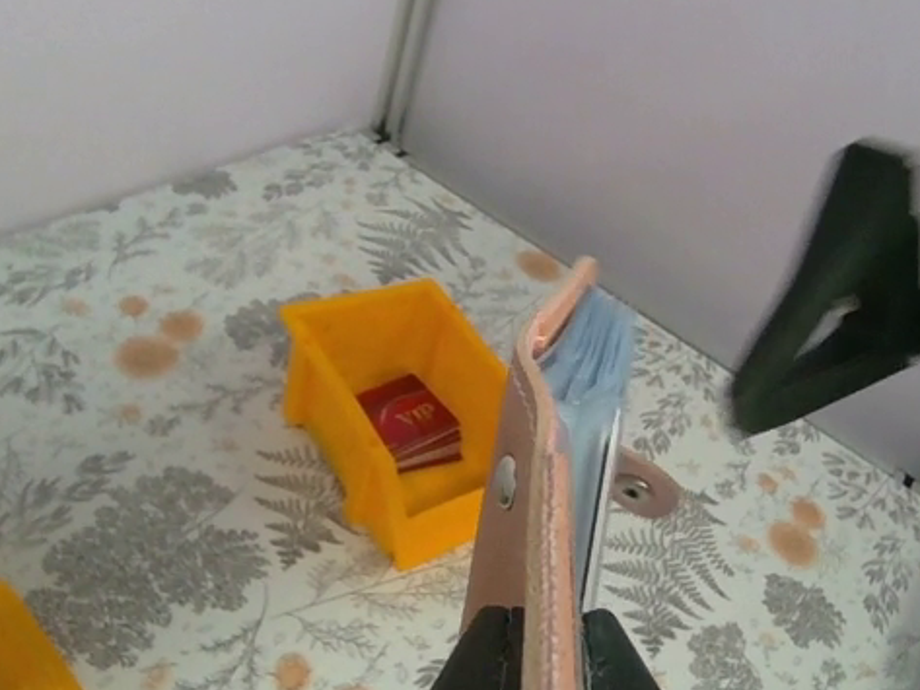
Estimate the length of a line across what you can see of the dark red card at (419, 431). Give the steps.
Real span ≈ 7.3 cm
Opposite edges: (389, 380), (440, 465)
Apparent span = √((440 − 389)² + (465 − 380)²) = 99 px
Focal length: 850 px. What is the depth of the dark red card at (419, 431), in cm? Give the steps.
Depth = focal length × real span ÷ apparent span = 850 × 7.3 ÷ 99 = 62.7 cm
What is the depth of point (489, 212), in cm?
85.1
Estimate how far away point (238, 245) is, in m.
0.69
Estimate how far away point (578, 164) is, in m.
0.85
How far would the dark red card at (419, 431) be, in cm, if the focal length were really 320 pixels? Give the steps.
Depth = focal length × real span ÷ apparent span = 320 × 7.3 ÷ 99 = 23.6 cm
